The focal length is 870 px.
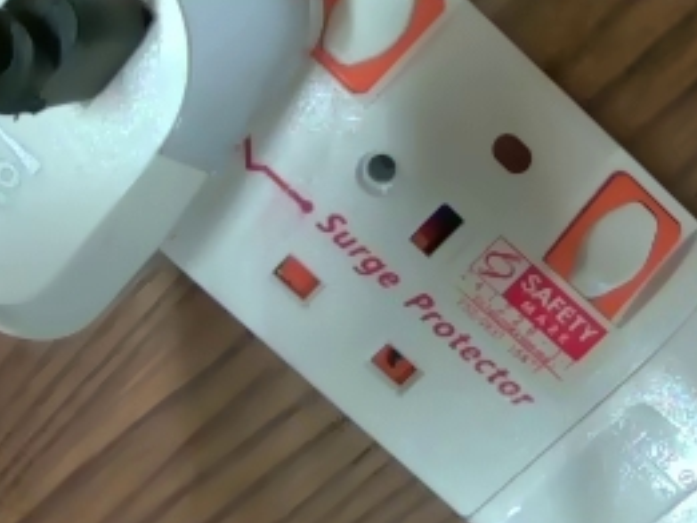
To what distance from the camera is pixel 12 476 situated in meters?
0.192

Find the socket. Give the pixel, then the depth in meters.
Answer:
(452,284), 0.141 meters

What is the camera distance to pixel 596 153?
0.137 meters

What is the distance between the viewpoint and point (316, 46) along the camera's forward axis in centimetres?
13.3

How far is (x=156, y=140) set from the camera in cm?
10.6

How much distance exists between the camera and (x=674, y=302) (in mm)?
140

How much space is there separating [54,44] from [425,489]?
128 mm

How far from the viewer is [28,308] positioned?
118 millimetres

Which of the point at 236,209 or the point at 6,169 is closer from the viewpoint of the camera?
the point at 6,169

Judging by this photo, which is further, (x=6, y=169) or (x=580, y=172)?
(x=580, y=172)

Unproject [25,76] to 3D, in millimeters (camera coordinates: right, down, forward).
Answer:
(-30, -17, 81)

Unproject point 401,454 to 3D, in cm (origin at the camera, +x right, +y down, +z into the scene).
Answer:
(0.9, 3.3, 15.1)

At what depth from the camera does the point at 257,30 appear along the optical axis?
0.106m

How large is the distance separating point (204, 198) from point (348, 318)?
3.1 centimetres

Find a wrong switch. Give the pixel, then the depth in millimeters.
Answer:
(375, 17), 132 millimeters

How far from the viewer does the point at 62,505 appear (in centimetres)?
19.3

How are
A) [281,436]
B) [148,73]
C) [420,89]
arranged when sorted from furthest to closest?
1. [281,436]
2. [420,89]
3. [148,73]

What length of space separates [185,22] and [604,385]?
0.088 m

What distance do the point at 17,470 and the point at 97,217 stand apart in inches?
4.07
